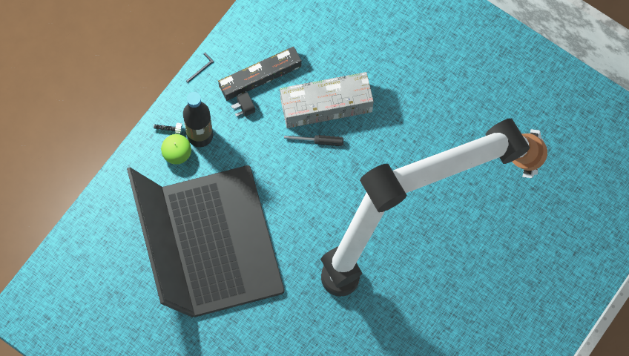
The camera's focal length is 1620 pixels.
Seen from the camera, the bottle at (197,121) lies at a depth of 3.55 m.
Relative to the camera, the box at (259,73) sits at a depth of 3.71 m.
From the lens, the spot at (99,242) is about 3.62 m away.
From where the picture was taken, the spot at (268,211) is about 3.65 m away.
Of the spot at (386,170) and the screwdriver at (320,139), the lower depth value goes to the spot at (386,170).
The spot at (235,188) sits 3.65 m from the camera.
The distance from the camera to the laptop at (207,241) is 3.61 m.
